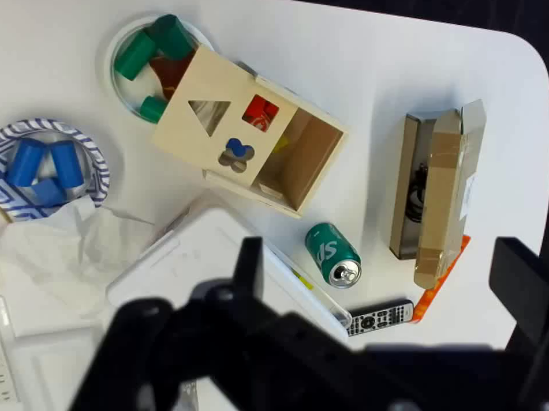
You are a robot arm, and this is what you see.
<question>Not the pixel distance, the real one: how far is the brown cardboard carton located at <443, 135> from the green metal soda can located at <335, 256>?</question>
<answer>approx 241 millimeters</answer>
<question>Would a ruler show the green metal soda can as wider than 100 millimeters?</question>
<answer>No</answer>
